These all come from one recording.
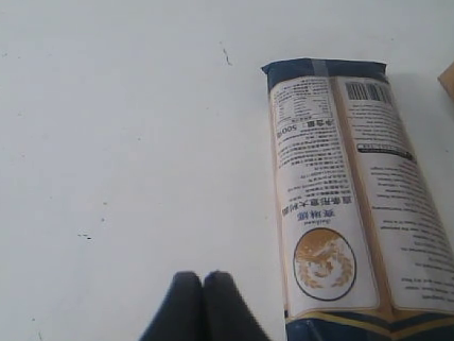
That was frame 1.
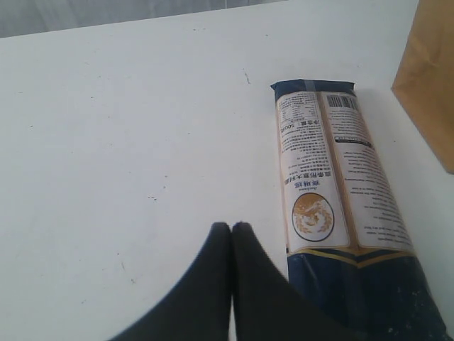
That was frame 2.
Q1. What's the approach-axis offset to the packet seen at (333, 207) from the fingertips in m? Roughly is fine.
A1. approx. 0.12 m

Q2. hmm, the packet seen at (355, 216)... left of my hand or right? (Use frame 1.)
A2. right

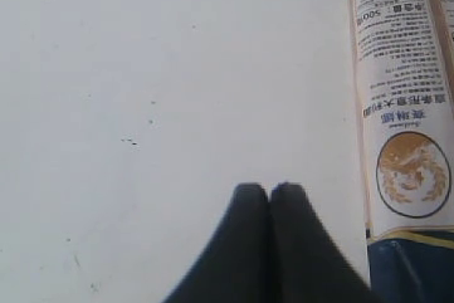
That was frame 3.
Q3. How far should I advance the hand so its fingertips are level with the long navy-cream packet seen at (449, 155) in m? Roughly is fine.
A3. approx. 0.14 m

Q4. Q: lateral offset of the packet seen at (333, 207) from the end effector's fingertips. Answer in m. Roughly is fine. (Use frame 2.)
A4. 0.08 m right

